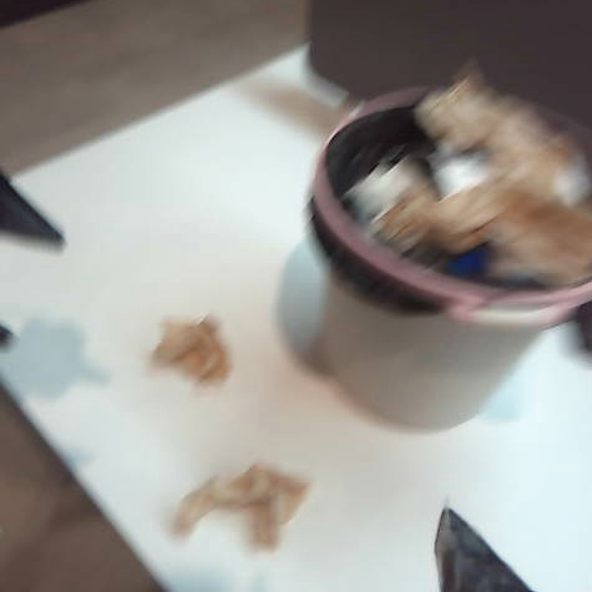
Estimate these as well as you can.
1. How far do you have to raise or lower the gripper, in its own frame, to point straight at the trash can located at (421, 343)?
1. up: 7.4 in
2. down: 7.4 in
2. down: 7.4 in
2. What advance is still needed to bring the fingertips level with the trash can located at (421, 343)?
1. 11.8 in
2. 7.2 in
1. 11.8 in
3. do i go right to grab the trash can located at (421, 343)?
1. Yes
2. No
1. Yes
